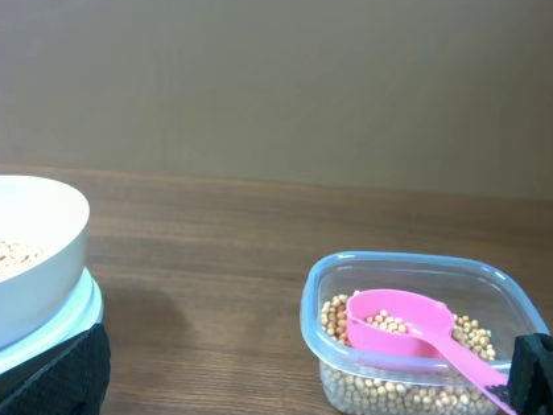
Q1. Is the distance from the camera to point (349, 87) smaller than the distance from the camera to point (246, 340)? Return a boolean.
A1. False

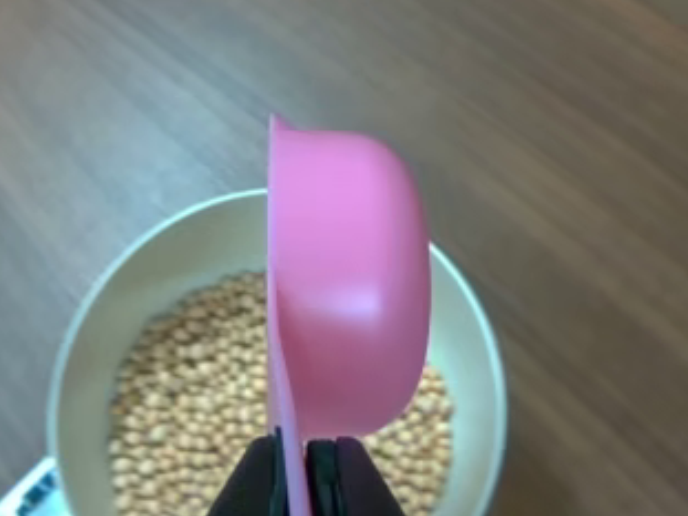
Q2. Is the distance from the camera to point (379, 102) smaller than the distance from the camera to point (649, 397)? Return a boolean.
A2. False

